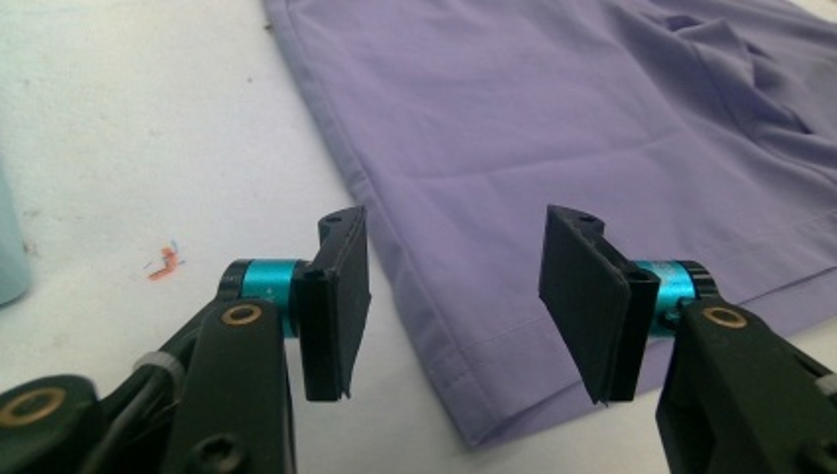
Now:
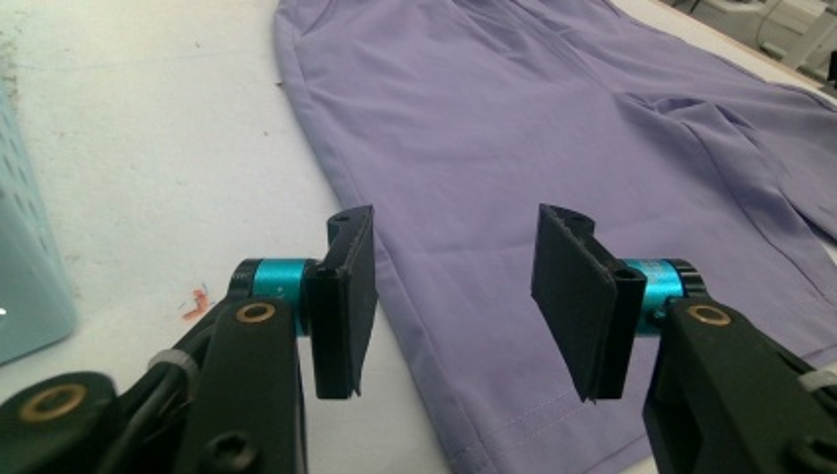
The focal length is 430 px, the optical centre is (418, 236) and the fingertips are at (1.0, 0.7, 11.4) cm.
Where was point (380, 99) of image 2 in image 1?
[373, 31]
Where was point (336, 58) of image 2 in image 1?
out of view
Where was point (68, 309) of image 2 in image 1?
[19, 272]
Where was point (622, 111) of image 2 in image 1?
[628, 31]
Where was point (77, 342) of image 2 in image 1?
[32, 303]
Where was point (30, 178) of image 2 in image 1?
out of view
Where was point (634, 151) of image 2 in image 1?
[638, 73]
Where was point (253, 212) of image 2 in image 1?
[232, 164]
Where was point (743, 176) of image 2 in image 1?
[748, 97]
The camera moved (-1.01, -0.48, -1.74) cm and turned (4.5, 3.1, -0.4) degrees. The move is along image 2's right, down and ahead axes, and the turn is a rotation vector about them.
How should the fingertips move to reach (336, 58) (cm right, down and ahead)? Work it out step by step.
In image 1: out of view, so can't triangulate
Estimated depth ≈ 26.1 cm
Right of the camera = (x − centre x) × depth / focal length = (336 − 418) × 26.1 / 430 = -5.0 cm
Down from the camera = (y − centre y) × depth / focal length = (58 − 236) × 26.1 / 430 = -10.8 cm
From the fingertips = (right, down, depth) − fingertips = (-5.0, -10.8, 26.1) − (1.0, 0.7, 11.4) = (-6.0, -11.5, 14.7) cm
Between the fingers? no
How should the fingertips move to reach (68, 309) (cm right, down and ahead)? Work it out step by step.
In image 1: (19, 272)
Lens distortion: small
With the camera's turn undone = (19, 272) rotated by (-4.5, -3.1, 0.4) degrees = (-31, 306)
Parallax in x = -31 − 68 = -99 px
Pixels from centre = -31 − 418 = -449 px
Depth = (focal length × move right − pixels from centre × move ahead) / parallax = (430 × (-1.01) − (-449) × (-1.74)) / (-99) = (-434.3 − 781.26) / (-99) = -1215.56 / (-99) = 12.3 cm
Right of the camera ≈ -10.2 cm
Down from the camera ≈ 2.1 cm
From the fingertips = (right, down, depth) − fingertips = (-10.2, 2.1, 12.3) − (1.0, 0.7, 11.4) = (-11.2, 1.4, 0.9) cm
Between the fingers? no
